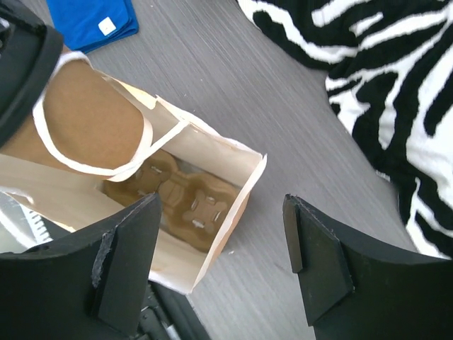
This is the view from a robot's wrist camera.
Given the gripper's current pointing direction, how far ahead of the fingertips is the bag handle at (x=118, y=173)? 46 millimetres
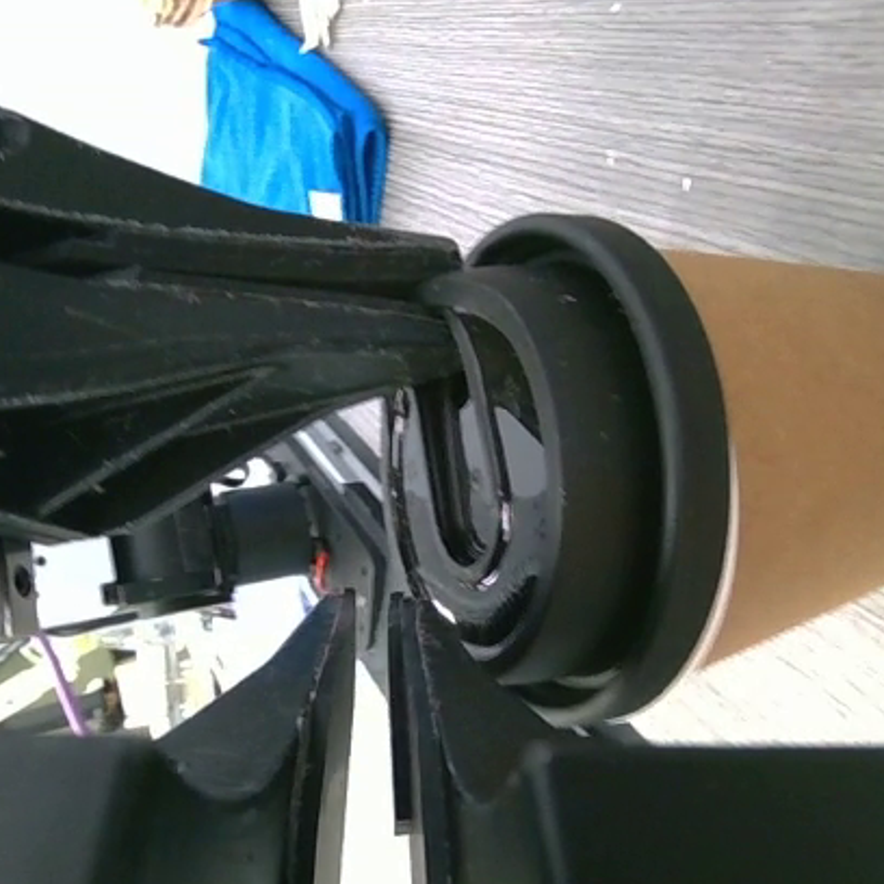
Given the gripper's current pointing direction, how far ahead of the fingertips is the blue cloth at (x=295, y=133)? 375 millimetres
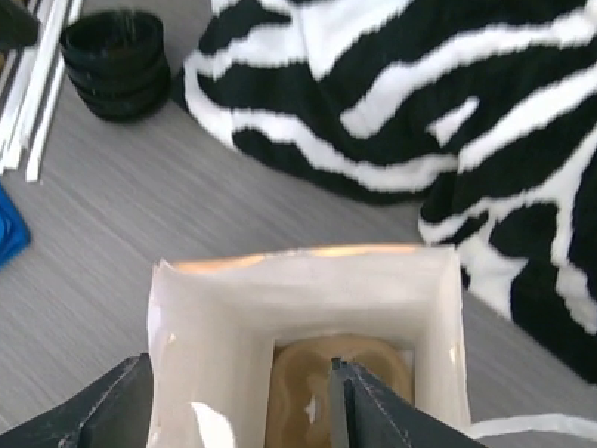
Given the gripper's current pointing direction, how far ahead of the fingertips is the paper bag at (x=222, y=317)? 94 millimetres
